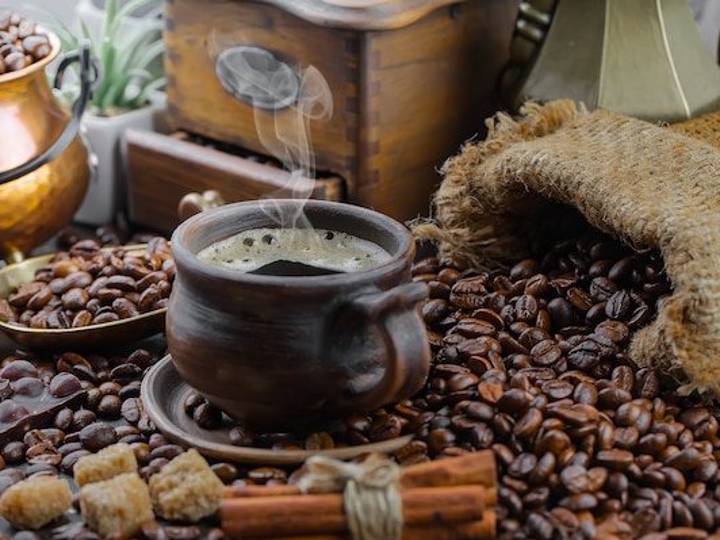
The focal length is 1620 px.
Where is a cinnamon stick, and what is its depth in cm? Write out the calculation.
Position in the image: (409, 475)
Opposite edges: (225, 494), (496, 467)
Size in the image = √((496 - 225)² + (494 - 467)²) = 272 px
True size ≈ 8.5 cm
Distance from the camera = focal length × true size / size in the image = 1620 × 8.5 / 272 = 50.6 cm
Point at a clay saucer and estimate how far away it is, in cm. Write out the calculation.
Position in the image: (217, 440)
Opposite edges: (144, 402), (398, 448)
Size in the image = √((398 - 144)² + (448 - 402)²) = 258 px
True size ≈ 8.9 cm
Distance from the camera = focal length × true size / size in the image = 1620 × 8.9 / 258 = 55.9 cm
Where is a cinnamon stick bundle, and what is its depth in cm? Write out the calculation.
Position in the image: (325, 519)
Opposite edges: (222, 527), (496, 494)
Size in the image = √((496 - 222)² + (527 - 494)²) = 276 px
True size ≈ 8.4 cm
Distance from the camera = focal length × true size / size in the image = 1620 × 8.4 / 276 = 49.3 cm
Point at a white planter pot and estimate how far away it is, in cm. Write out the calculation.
Position in the image: (111, 160)
Opposite edges: (88, 223), (133, 110)
Size in the image = √((133 - 88)² + (223 - 110)²) = 122 px
True size ≈ 5.9 cm
Distance from the camera = focal length × true size / size in the image = 1620 × 5.9 / 122 = 78.3 cm
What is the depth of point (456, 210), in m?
0.651
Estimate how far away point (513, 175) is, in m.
0.618
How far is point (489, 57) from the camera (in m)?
0.742
